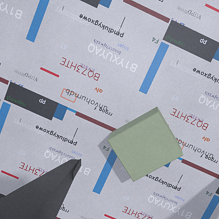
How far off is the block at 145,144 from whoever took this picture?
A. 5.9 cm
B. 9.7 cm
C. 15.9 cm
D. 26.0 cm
C
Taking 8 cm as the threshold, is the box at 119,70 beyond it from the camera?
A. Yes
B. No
A
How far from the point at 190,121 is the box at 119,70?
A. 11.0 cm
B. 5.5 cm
B
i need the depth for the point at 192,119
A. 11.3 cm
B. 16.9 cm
B
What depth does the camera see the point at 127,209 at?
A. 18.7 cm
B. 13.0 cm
A
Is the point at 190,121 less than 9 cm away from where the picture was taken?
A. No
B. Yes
A
